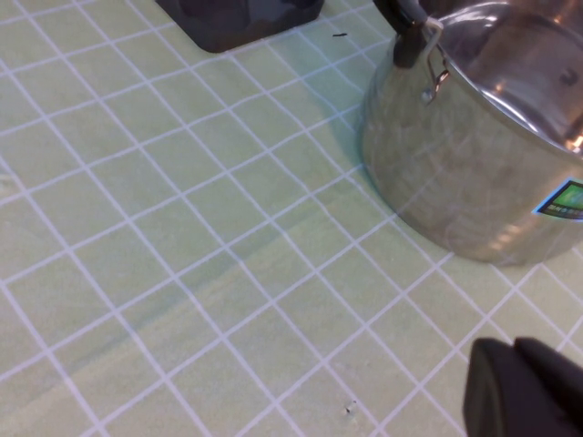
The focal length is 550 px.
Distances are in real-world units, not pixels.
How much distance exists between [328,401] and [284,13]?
335 mm

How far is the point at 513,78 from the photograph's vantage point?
49.1 cm

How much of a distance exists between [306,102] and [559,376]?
1.280 ft

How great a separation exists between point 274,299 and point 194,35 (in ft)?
0.781

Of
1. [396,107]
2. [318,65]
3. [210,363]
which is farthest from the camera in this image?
[318,65]

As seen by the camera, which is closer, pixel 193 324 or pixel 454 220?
pixel 193 324

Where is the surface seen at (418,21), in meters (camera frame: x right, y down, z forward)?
(0.066, -0.107, 0.285)

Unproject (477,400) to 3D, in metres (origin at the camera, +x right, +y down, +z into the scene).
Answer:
(0.036, 0.033, 0.108)

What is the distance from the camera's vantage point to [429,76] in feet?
1.080

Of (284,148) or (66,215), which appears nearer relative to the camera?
(66,215)

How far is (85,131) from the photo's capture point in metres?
0.382

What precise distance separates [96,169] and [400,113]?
0.206 m

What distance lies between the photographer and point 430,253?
414mm

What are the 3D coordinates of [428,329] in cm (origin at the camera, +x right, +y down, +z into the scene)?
(9.5, 6.7, 37.8)

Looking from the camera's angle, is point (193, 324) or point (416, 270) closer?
point (193, 324)

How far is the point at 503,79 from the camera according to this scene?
1.621 ft

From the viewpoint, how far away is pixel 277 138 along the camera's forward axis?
43.1cm

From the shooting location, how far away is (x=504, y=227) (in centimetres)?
37.6

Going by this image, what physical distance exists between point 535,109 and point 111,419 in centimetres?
42.3

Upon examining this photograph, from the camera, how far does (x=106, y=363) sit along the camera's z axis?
1.001 ft

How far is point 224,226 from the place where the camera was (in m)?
0.374

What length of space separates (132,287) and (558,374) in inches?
10.80

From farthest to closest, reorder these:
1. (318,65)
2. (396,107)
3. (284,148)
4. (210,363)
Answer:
(318,65), (284,148), (396,107), (210,363)
